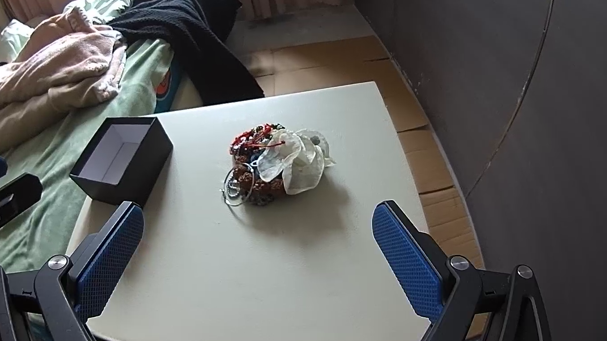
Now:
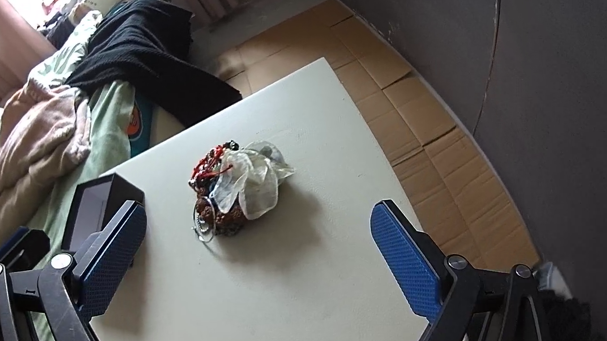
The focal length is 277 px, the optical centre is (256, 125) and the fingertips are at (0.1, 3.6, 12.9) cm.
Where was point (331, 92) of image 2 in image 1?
[375, 112]
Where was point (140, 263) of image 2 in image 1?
[151, 211]
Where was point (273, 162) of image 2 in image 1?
[321, 151]
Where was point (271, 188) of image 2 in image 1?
[314, 172]
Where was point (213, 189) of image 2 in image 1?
[255, 160]
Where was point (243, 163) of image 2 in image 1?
[296, 143]
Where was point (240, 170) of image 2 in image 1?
[291, 148]
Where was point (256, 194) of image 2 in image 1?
[299, 173]
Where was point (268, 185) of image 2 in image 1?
[312, 168]
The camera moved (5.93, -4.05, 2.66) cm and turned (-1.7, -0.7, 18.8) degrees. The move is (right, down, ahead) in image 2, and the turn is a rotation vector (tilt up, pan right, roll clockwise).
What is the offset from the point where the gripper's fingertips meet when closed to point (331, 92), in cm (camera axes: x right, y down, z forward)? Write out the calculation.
Match in image 1: (375, 112)
Lens distortion: too large to triangulate
Depth by eye ≈ 31.5 cm
Right of the camera ≈ 8.8 cm
Down from the camera ≈ -3.9 cm
Offset = (right, down, depth) − fingertips = (8.8, -3.9, 31.5) − (0.1, 3.6, 12.9) = (8.7, -7.5, 18.6) cm
Would the fingertips close on that exact spot? no
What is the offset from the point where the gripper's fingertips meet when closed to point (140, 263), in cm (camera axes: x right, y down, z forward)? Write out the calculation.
Match in image 1: (151, 211)
Lens distortion: too large to triangulate
Depth by eye ≈ 29.5 cm
Right of the camera ≈ -14.7 cm
Down from the camera ≈ 17.4 cm
Offset = (right, down, depth) − fingertips = (-14.7, 17.4, 29.5) − (0.1, 3.6, 12.9) = (-14.8, 13.8, 16.6) cm
Would the fingertips close on that exact spot? no
